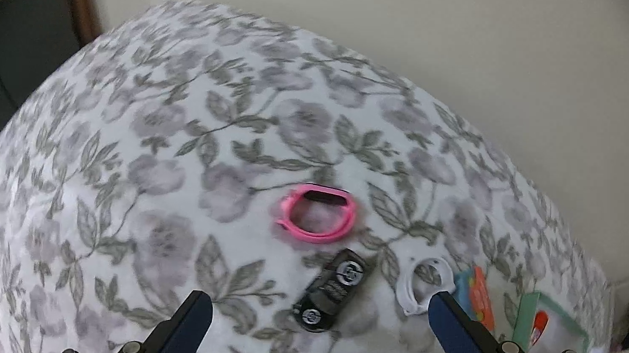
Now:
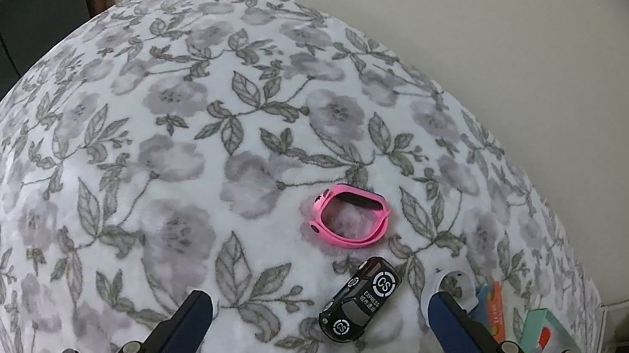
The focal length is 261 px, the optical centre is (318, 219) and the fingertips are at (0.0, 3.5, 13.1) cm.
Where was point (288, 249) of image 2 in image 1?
[260, 247]
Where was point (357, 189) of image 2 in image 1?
[322, 188]
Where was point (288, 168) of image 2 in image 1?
[259, 175]
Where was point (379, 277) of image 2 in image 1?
[345, 267]
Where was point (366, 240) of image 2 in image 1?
[332, 234]
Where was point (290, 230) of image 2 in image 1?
[262, 230]
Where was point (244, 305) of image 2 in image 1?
[223, 300]
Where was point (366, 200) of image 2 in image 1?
[331, 197]
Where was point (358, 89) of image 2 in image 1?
[326, 95]
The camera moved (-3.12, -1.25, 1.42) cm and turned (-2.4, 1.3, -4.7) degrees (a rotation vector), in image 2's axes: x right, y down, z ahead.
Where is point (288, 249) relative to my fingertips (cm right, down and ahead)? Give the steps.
Same point in image 1: (260, 247)
Lens distortion: small
With the camera's turn undone = (260, 247) rotated by (2.4, -1.3, 4.7) degrees = (252, 231)
Disparity in x = 252 - 288 = -36 px
Pixels from centre = 252 - 318 = -66 px
Depth = (focal length × move right - pixels from centre × move ahead) / disparity = (261 × (-3.12) - (-66) × 1.42) / (-36) = (-814.32 - (-93.72)) / (-36) = -720.6 / (-36) = 20.0 cm
Right of the camera = (x - centre x) × depth / focal length = (288 - 318) × 20.0 / 261 = -2.3 cm
Down from the camera = (y - centre y) × depth / focal length = (249 - 219) × 20.0 / 261 = 2.3 cm
Offset = (right, down, depth) - fingertips = (-2.3, 2.3, 20.0) - (0.0, 3.5, 13.1) = (-2.3, -1.2, 6.9) cm
Between the fingers? no
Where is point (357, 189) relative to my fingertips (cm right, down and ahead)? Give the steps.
Same point in image 1: (322, 188)
Lens distortion: small
With the camera's turn undone = (322, 188) rotated by (2.4, -1.3, 4.7) degrees = (319, 177)
Disparity in x = 319 - 357 = -38 px
Pixels from centre = 319 - 318 = 1 px
Depth = (focal length × move right - pixels from centre × move ahead) / disparity = (261 × (-3.12) - 1 × 1.42) / (-38) = (-814.32 - 1.42) / (-38) = -815.74 / (-38) = 21.5 cm
Right of the camera = (x - centre x) × depth / focal length = (357 - 318) × 21.5 / 261 = 3.2 cm
Down from the camera = (y - centre y) × depth / focal length = (189 - 219) × 21.5 / 261 = -2.5 cm
Offset = (right, down, depth) - fingertips = (3.2, -2.5, 21.5) - (0.0, 3.5, 13.1) = (3.2, -6.0, 8.4) cm
Between the fingers? no
